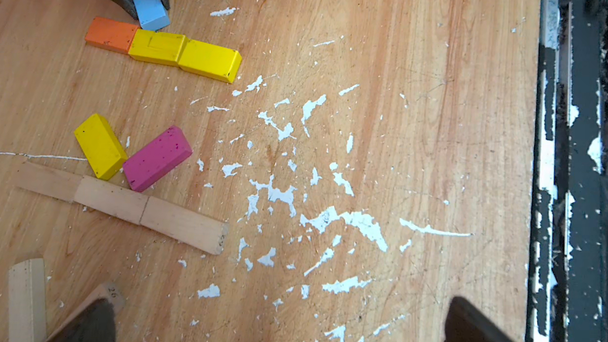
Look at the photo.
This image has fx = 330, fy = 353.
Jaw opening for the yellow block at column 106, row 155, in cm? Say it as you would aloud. three centimetres
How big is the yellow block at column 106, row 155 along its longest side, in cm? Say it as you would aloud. six centimetres
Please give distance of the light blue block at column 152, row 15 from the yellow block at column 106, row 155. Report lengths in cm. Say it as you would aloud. fourteen centimetres
